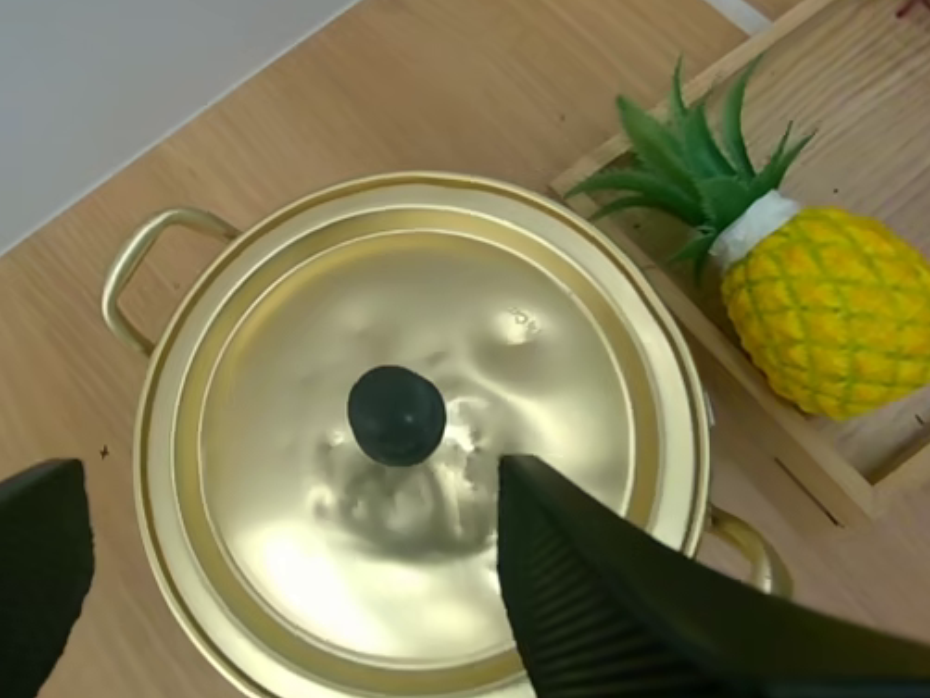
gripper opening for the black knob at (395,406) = 2.7 cm
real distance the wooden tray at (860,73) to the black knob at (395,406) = 25.4 cm
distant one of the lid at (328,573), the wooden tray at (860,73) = The wooden tray
